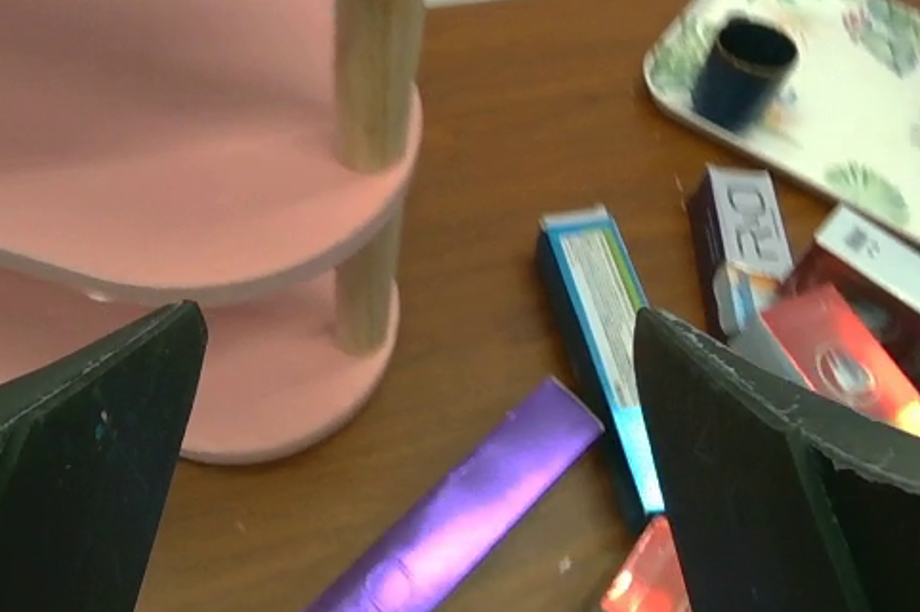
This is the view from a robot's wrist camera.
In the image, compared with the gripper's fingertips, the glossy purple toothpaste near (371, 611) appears lower.
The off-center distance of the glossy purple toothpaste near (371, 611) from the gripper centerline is 3.0 centimetres to the left.
